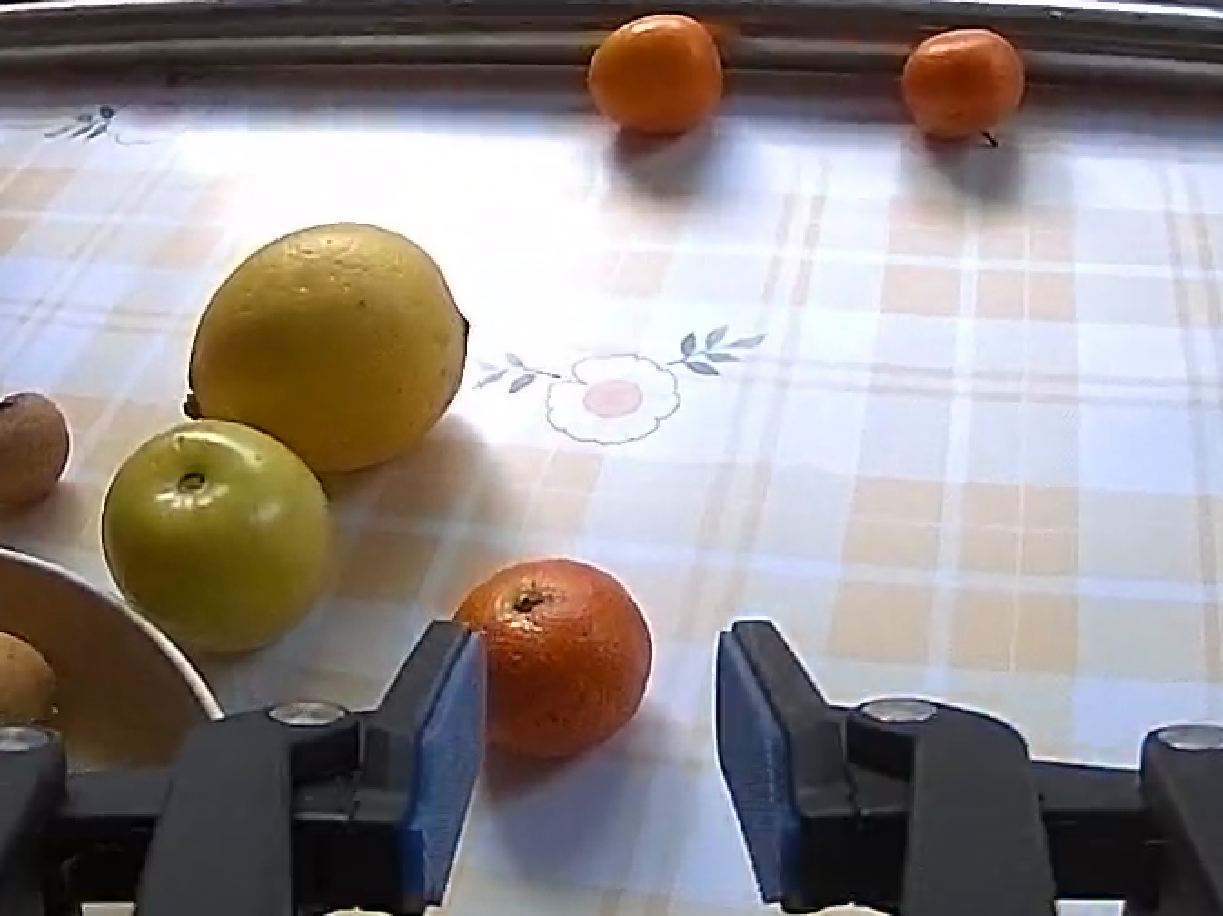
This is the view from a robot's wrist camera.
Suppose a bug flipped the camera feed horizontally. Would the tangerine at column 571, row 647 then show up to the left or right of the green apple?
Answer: Left
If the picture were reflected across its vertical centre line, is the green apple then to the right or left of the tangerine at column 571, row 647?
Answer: Right
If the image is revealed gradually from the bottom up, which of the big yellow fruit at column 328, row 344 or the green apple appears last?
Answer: The big yellow fruit
